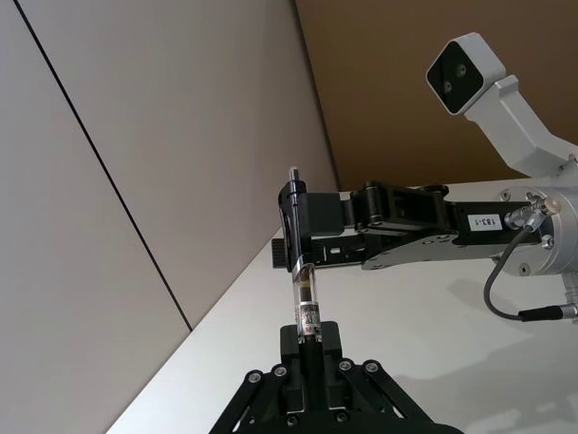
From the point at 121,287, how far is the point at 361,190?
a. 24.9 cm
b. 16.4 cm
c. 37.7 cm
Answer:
c.
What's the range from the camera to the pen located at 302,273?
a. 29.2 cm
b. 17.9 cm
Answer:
b.
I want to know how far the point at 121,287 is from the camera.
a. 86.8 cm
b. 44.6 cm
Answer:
b.
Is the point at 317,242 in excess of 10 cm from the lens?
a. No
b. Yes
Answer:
b.
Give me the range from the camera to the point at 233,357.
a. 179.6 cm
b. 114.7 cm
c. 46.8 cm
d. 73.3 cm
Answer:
c.
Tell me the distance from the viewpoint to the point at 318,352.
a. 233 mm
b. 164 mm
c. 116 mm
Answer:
b.
